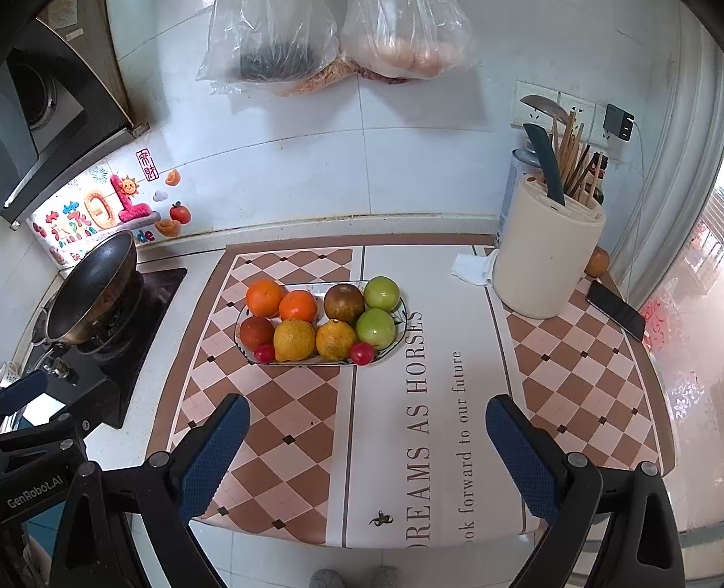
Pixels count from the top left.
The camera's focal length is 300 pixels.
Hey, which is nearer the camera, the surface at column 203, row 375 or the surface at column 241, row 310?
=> The surface at column 203, row 375 sits closer.
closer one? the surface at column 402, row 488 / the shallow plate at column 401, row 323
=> The surface at column 402, row 488, by the look of it.
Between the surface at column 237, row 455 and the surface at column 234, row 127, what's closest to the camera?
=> The surface at column 237, row 455 is closer to the camera.
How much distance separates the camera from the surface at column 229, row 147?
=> Maybe 47.5 cm.
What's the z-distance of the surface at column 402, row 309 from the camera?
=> The camera is 45.0 cm from the surface at column 402, row 309.
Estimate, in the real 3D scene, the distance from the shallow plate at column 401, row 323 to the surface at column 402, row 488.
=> It's about 23.4 cm.
